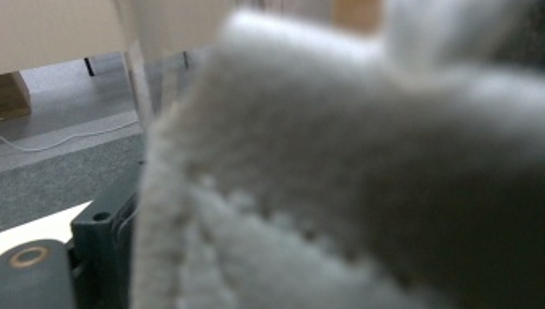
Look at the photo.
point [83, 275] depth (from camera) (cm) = 7.1
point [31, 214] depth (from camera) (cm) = 114.2
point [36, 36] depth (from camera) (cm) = 119.0
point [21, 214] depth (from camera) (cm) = 114.4
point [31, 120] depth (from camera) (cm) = 156.1
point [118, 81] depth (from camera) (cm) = 183.0
